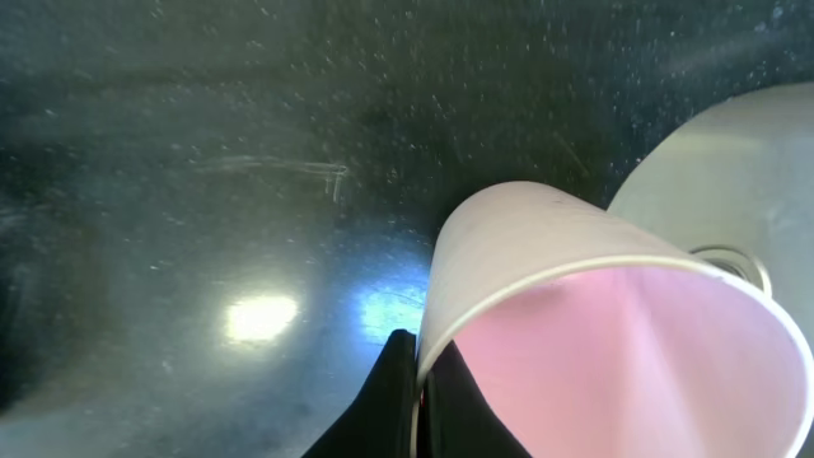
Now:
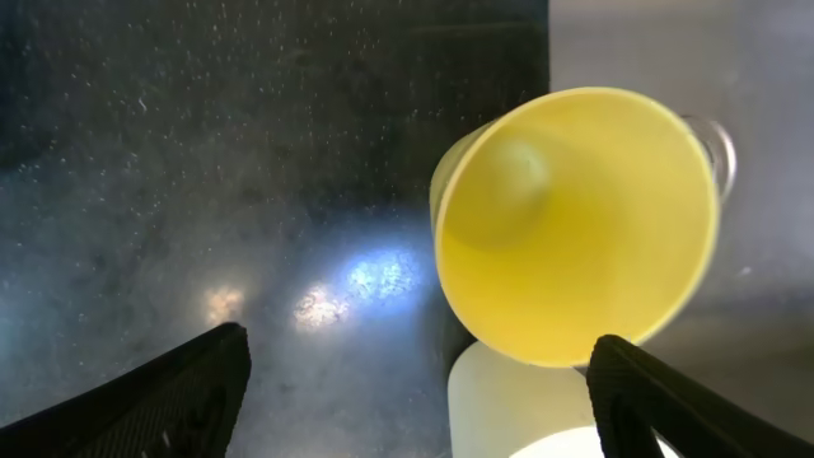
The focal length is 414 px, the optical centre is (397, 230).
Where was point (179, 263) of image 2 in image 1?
out of view
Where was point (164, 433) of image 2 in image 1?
on the gripper
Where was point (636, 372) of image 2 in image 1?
on the gripper
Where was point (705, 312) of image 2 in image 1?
out of view
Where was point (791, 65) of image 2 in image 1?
out of view
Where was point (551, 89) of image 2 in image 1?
hidden
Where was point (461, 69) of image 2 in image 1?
hidden
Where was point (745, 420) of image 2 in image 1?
on the gripper
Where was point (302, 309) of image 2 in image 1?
out of view
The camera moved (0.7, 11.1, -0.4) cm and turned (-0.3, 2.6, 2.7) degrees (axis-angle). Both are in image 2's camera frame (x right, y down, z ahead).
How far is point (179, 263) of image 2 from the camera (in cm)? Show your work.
Match in image 1: out of view, so can't triangulate
Estimated depth ≈ 17.2 cm
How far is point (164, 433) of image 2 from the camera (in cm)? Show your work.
Match in image 1: it moves with the camera, so can't triangulate
Estimated depth ≈ 6.5 cm
